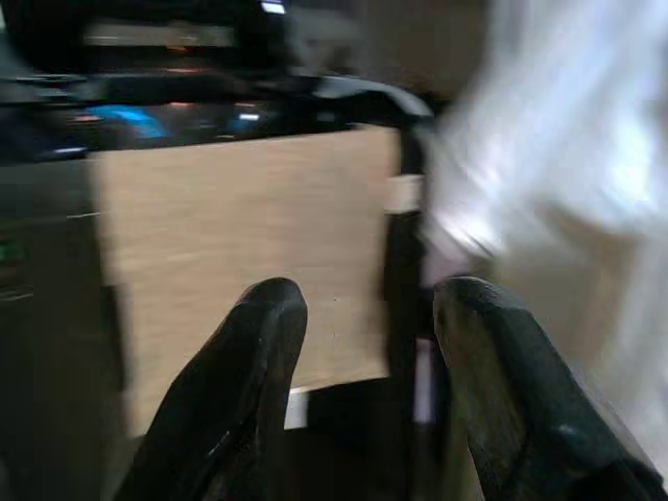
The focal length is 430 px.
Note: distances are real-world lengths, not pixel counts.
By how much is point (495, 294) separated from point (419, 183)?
45.6cm

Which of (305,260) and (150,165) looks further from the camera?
(305,260)

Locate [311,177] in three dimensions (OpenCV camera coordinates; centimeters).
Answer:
(-3.0, -8.4, 48.5)

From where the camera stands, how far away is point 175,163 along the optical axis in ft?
1.367

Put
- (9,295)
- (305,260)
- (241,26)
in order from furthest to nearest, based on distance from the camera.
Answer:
(241,26), (305,260), (9,295)

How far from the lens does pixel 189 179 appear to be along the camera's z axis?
0.425m

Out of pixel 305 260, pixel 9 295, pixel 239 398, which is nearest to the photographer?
pixel 239 398

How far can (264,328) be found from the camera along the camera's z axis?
72 millimetres

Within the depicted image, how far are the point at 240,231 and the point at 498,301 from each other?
1.325 ft

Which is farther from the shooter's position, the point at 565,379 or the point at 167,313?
the point at 167,313

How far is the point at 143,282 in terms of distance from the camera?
428 millimetres

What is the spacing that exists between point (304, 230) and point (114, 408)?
0.294 m

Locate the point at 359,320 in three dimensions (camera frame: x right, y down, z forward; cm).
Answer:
(3.0, 9.3, 56.8)

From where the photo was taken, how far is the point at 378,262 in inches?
21.42

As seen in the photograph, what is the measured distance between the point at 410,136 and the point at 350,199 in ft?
0.349

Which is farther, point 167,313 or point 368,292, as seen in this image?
point 368,292

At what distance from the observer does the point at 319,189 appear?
0.491m

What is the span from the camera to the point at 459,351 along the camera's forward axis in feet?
0.283

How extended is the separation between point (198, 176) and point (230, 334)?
386 millimetres

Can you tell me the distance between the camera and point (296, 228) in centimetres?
48.8

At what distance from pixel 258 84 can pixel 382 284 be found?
391 mm

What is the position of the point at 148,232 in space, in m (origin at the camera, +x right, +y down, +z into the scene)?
(-0.187, -0.019, 0.418)

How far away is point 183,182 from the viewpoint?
42.3 centimetres
